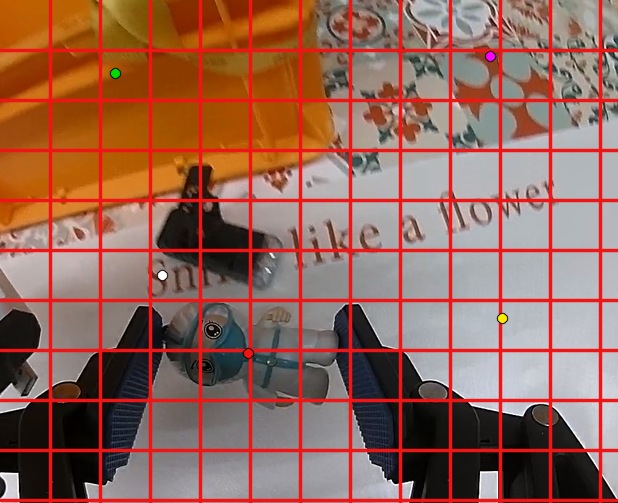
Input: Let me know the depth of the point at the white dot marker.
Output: 0.240m
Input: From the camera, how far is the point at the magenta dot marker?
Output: 0.274m
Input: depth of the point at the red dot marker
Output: 0.109m
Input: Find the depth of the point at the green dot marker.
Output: 0.148m
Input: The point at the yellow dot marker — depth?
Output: 0.211m
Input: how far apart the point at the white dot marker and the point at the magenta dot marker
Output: 0.296m
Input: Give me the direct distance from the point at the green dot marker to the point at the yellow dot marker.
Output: 0.237m
